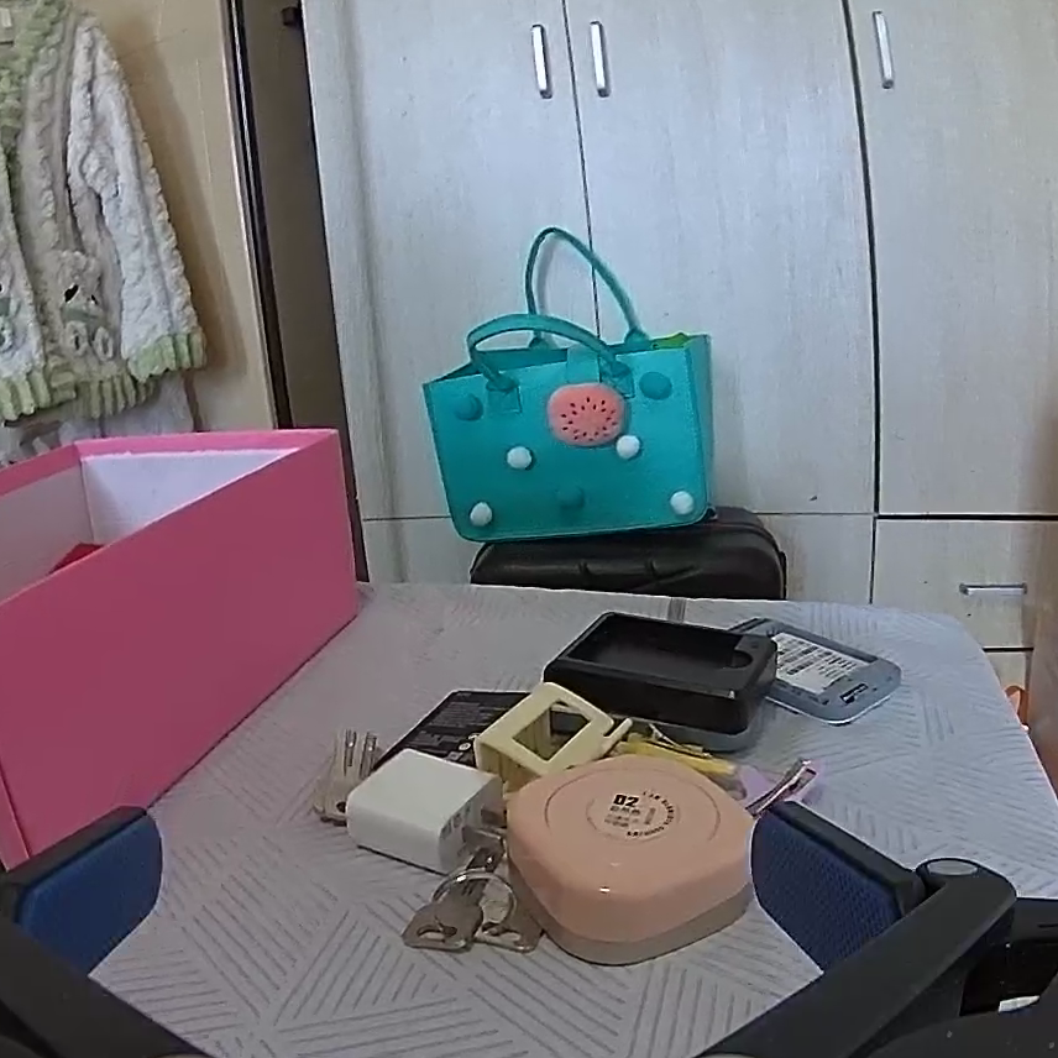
If something struck the black case near (729, 556) on its left as seen in the photo, would the black case near (729, 556) move toward the edge or the middle of the frame? Answer: the edge
Is the black case near (729, 556) closer to the image's right edge than to its left edge? Answer: yes
